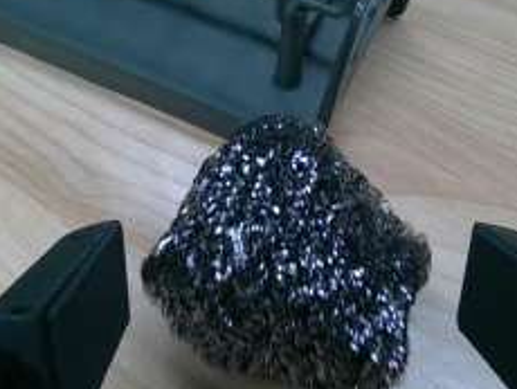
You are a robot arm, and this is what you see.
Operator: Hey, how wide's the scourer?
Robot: 57mm
